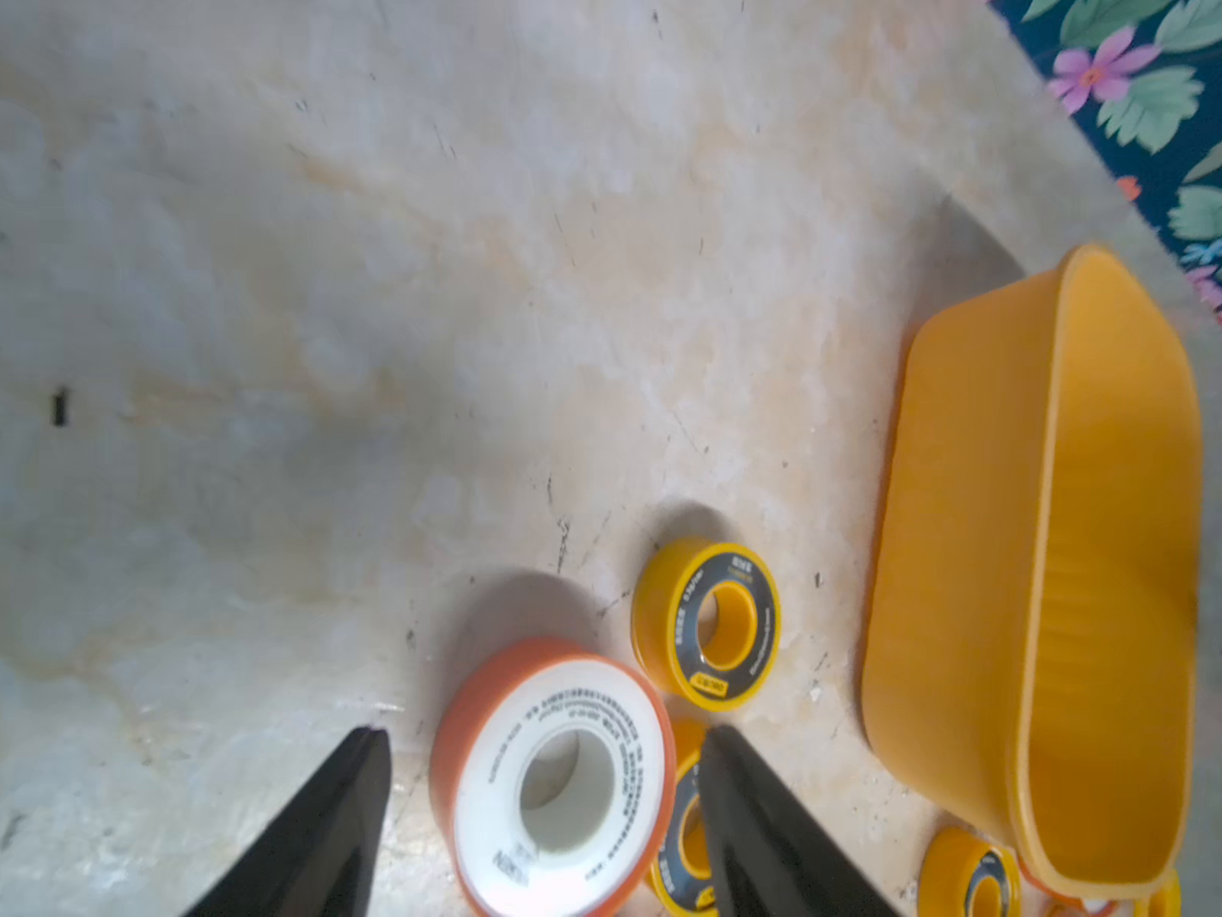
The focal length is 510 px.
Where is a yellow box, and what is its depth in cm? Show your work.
Pixel: (1027, 673)
Edge pixels: (1021, 858), (1044, 273)
Apparent size = √((1044 - 1021)² + (858 - 273)²) = 585 px
Real size ≈ 21.0 cm
Depth = focal length · real size / apparent size = 510 · 21.0 / 585 = 18.3 cm
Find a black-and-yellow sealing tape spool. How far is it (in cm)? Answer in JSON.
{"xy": [680, 880], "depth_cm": 17.0}
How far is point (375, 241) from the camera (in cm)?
15.1
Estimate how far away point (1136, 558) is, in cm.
27.1
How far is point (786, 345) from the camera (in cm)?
22.7
